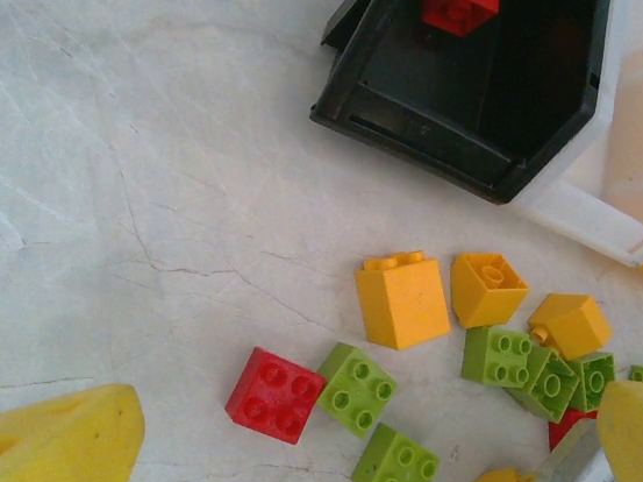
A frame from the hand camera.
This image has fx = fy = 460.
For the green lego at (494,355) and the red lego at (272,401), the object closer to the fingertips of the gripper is the red lego.
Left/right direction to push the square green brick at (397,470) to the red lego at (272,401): left.
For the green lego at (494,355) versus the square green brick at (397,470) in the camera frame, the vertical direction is up.
